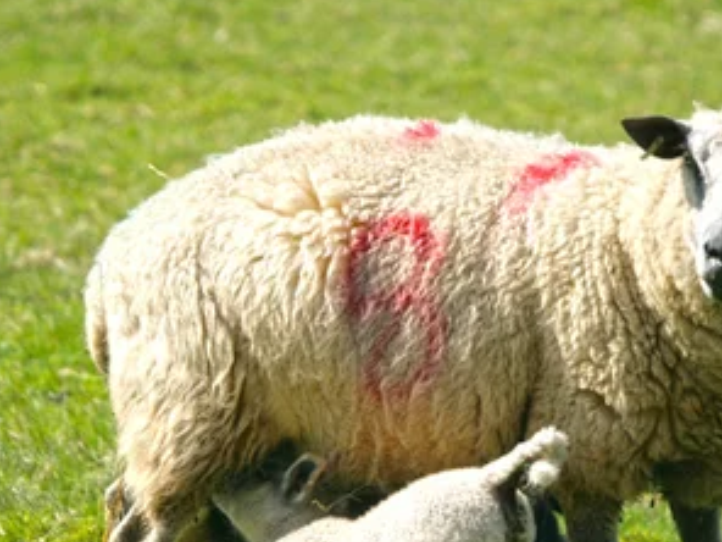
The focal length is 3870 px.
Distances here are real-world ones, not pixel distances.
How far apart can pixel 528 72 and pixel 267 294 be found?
20761 mm

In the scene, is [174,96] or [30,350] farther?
[174,96]

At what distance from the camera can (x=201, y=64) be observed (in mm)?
33466

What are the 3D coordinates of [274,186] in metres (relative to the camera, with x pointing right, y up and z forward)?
(-0.32, 0.31, 14.26)

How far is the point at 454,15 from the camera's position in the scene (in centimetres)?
3736

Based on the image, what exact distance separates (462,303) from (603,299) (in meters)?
0.51

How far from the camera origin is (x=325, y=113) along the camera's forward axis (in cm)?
3083

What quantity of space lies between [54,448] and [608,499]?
5.12 meters

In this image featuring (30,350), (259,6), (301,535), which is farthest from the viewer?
(259,6)

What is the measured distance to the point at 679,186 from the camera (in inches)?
535

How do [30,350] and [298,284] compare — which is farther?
[30,350]

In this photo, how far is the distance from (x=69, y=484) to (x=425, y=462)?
397 cm

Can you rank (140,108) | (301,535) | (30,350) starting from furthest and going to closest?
(140,108) > (30,350) > (301,535)

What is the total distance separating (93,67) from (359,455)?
19164 mm

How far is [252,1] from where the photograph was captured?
37196 mm

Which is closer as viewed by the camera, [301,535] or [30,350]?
[301,535]

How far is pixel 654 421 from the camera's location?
13.4 meters

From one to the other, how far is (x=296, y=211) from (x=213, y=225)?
1.04 feet

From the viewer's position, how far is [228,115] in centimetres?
3076

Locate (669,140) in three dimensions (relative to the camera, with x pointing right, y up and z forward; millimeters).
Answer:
(1077, 456, 13482)

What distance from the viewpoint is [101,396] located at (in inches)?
766

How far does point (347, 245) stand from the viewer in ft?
45.6

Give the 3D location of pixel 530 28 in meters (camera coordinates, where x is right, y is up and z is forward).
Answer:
(1.63, 2.34, 37.28)
